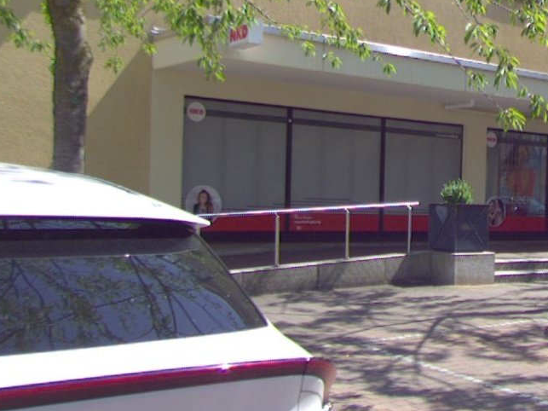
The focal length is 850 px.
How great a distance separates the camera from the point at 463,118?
16.3 m

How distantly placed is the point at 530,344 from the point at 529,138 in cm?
1139

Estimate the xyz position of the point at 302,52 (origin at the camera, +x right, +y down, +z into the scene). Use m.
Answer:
(0.43, -2.09, 12.23)

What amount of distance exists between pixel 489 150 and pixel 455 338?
34.2ft

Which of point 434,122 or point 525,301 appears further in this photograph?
point 434,122

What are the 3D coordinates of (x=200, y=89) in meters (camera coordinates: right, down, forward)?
(-1.07, -1.75, 13.81)

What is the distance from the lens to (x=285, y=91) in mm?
14484

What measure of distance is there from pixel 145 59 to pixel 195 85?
84cm

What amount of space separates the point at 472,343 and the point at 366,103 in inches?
316

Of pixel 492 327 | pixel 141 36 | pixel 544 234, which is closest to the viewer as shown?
pixel 492 327

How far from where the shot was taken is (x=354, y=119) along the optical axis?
606 inches

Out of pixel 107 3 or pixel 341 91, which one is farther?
pixel 341 91

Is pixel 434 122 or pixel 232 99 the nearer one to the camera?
pixel 232 99

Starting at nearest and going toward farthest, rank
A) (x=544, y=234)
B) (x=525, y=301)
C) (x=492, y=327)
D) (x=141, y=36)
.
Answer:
(x=492, y=327) → (x=525, y=301) → (x=141, y=36) → (x=544, y=234)

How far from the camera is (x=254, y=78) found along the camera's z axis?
560 inches

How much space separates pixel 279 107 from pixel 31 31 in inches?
156

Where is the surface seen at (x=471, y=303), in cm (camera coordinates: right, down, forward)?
(244, 118, 1024)

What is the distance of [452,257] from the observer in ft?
39.2

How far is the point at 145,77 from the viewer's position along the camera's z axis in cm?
1342

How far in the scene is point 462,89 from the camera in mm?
13684

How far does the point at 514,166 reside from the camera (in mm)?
18046

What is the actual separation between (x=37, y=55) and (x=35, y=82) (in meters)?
0.35

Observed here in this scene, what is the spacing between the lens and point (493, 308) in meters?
9.86
